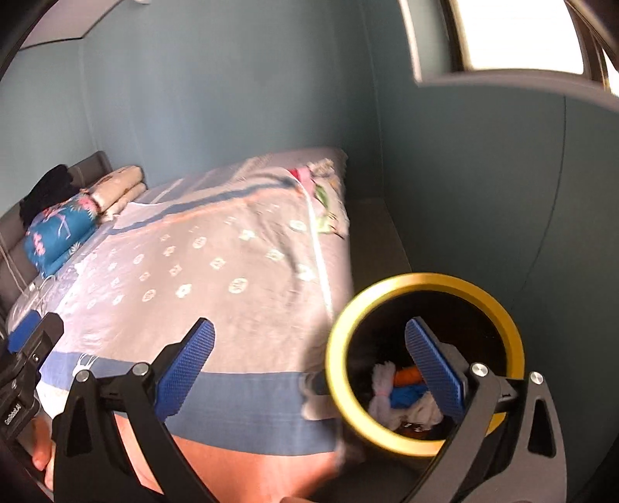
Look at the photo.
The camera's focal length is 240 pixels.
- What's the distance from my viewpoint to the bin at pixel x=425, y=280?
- Approximately 34.5cm.
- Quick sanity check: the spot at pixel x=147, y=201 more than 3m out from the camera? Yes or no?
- No.
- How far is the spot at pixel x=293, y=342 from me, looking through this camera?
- Approximately 36.9cm.
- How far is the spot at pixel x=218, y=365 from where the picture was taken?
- Approximately 34.9cm.
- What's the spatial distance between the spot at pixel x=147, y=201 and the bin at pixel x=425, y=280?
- Approximately 187.1cm.
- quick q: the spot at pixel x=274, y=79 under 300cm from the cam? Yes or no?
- Yes.
